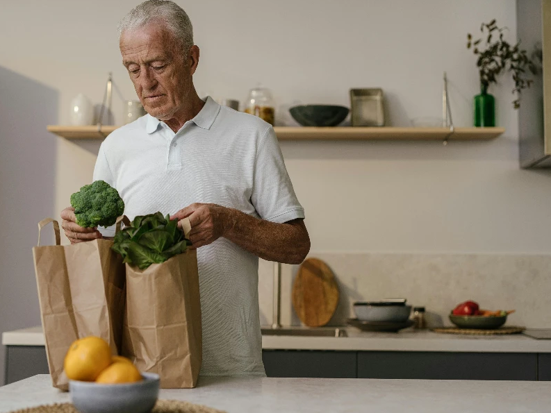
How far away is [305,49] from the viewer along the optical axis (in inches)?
125

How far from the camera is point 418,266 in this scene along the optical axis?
120 inches

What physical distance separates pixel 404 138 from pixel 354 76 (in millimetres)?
375

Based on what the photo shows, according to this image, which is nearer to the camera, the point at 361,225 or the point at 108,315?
the point at 108,315

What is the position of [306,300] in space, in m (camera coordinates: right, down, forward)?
(0.13, 0.42, 2.99)

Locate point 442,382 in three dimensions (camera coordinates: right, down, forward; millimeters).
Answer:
(332, 349, 1345)

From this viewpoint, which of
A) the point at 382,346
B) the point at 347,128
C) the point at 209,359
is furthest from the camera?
the point at 347,128

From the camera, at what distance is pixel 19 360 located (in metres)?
2.49

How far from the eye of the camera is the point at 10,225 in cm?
319

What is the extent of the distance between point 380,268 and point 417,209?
32cm

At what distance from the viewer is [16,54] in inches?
129

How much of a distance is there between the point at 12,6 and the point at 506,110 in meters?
2.38

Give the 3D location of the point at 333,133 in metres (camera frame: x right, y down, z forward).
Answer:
(0.25, -0.32, 2.98)

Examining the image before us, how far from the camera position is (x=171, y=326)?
3.83 ft

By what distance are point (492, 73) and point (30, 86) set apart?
84.6 inches

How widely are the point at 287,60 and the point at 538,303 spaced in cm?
158

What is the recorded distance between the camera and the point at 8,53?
3268 millimetres

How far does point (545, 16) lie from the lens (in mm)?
2706

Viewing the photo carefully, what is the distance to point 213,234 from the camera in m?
1.33

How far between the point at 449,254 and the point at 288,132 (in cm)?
91

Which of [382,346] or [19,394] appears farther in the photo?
[382,346]

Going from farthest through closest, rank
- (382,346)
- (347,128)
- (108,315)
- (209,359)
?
(347,128) → (382,346) → (209,359) → (108,315)

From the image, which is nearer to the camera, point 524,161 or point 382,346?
point 382,346
